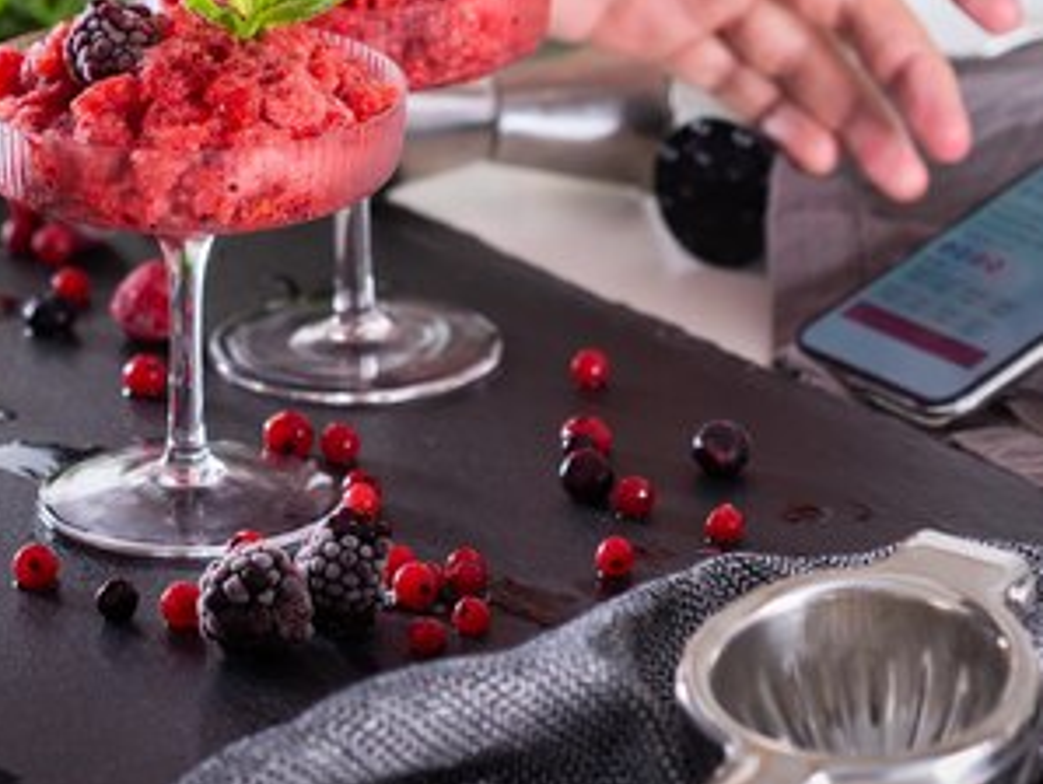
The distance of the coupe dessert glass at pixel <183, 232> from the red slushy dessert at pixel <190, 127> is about 3 cm.
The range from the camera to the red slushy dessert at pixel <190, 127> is 131 cm.
